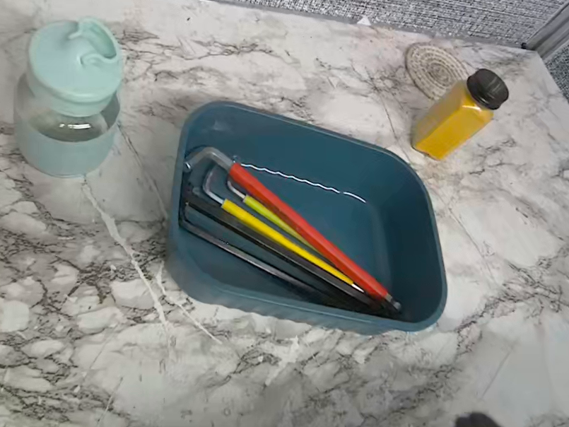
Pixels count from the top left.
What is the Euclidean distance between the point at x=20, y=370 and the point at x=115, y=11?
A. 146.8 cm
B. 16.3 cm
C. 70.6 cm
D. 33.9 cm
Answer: D. 33.9 cm
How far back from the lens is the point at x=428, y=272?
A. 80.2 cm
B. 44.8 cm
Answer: B. 44.8 cm
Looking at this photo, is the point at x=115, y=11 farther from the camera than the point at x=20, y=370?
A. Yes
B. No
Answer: A. Yes
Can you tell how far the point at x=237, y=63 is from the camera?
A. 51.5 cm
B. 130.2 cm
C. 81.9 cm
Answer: A. 51.5 cm
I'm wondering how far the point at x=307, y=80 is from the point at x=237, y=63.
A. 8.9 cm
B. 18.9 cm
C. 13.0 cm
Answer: A. 8.9 cm
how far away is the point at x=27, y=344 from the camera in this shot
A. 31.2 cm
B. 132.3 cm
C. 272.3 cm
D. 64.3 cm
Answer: A. 31.2 cm
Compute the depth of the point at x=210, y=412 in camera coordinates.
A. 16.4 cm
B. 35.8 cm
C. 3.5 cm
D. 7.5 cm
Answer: B. 35.8 cm
